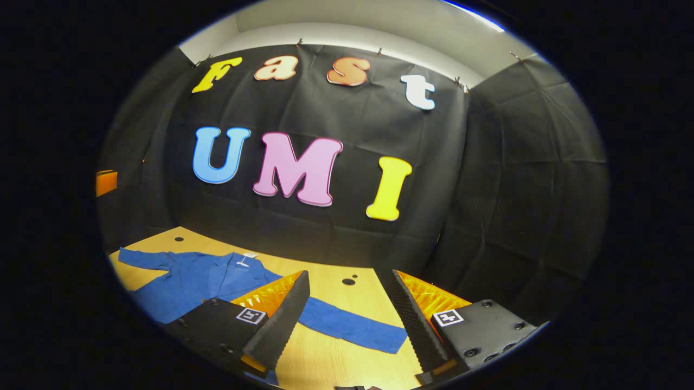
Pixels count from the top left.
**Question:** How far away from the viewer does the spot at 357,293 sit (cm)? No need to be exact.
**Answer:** 57

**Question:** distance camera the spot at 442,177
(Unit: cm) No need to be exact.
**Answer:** 80

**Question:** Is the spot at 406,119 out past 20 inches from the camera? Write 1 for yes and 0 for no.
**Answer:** 1

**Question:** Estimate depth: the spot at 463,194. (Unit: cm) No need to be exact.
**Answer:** 77

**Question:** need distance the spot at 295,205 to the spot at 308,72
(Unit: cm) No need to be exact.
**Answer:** 77

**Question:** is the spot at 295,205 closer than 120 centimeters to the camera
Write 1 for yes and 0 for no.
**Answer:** 1

